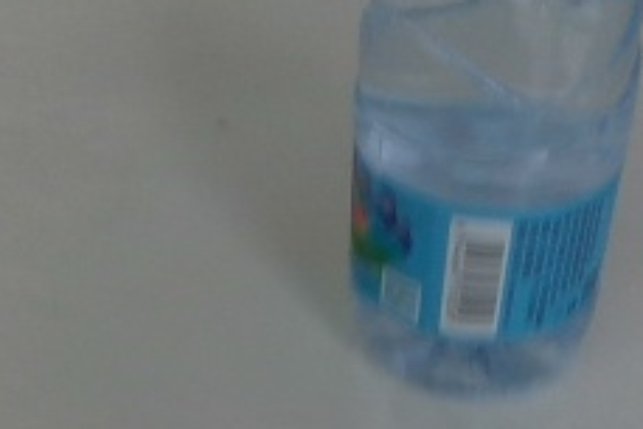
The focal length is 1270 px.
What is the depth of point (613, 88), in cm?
26.8
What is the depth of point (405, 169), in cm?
28.1
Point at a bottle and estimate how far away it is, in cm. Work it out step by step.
Pixel: (495, 138)
Endpoints: (354, 103), (632, 115)
Apparent size = √((632 − 354)² + (115 − 103)²) = 278 px
Real size ≈ 6.0 cm
Distance = focal length × real size ÷ apparent size = 1270 × 6.0 ÷ 278 = 27.4 cm
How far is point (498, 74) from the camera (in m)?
0.260
